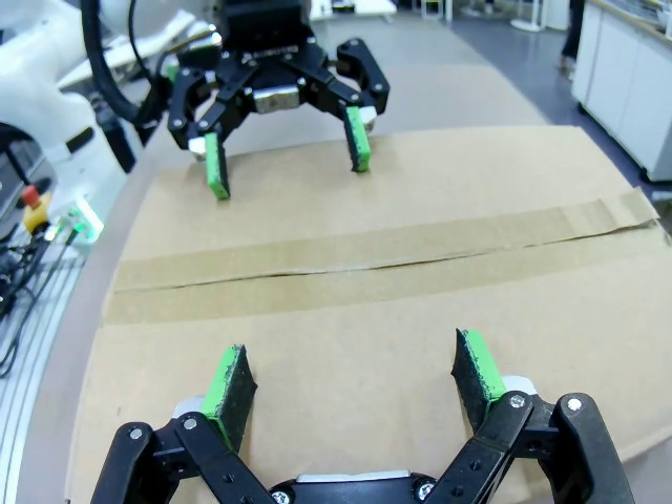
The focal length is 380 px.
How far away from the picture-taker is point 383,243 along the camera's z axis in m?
0.200

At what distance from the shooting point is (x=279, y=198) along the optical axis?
0.235 meters

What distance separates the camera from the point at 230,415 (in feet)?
0.357

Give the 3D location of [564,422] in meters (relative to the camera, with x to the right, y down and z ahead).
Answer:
(0.056, 0.041, 0.079)

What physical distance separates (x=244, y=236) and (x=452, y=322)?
0.124 metres

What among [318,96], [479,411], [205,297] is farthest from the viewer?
[318,96]

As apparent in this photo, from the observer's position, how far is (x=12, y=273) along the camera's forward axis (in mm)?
502

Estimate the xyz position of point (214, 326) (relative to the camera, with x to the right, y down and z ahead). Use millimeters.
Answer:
(-60, 31, 172)

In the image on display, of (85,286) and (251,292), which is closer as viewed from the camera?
(251,292)

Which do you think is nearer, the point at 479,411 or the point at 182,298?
the point at 479,411

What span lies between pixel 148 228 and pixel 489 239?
0.211 m

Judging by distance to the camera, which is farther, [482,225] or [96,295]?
[96,295]

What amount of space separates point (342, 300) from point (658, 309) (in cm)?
16.7

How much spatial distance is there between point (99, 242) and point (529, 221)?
16.46 inches

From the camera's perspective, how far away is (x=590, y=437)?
71 mm

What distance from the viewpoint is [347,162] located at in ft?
0.835

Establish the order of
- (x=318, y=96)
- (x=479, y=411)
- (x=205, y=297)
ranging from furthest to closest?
(x=318, y=96) → (x=205, y=297) → (x=479, y=411)

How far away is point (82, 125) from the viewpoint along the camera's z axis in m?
0.459

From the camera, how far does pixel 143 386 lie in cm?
14.9

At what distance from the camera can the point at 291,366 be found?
0.153 metres

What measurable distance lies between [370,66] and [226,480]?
0.897 ft

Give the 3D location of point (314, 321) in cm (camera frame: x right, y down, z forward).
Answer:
(-1.2, 2.8, 16.9)

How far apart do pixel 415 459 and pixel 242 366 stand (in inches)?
2.74
